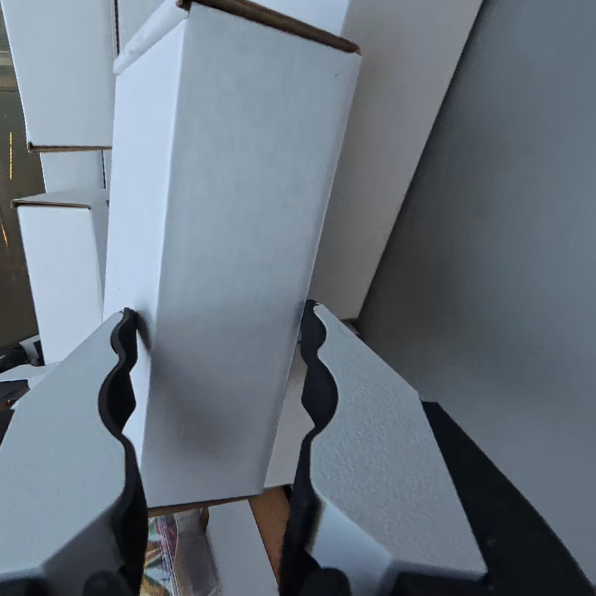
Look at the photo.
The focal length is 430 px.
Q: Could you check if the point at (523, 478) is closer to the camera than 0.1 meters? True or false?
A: False
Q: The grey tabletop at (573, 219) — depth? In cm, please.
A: 15.0 centimeters
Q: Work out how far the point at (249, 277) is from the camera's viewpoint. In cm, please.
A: 13.0 centimeters
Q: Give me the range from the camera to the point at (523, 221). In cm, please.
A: 16.4 centimeters
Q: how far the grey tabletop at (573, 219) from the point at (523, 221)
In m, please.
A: 0.016 meters
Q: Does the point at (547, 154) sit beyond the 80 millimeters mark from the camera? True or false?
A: True
